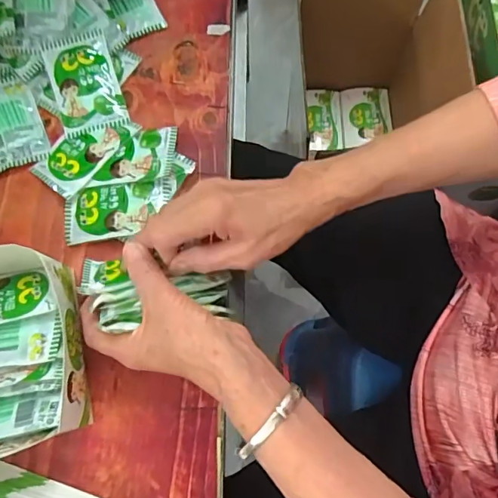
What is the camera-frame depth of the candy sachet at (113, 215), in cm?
43.7
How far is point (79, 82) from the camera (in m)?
0.47
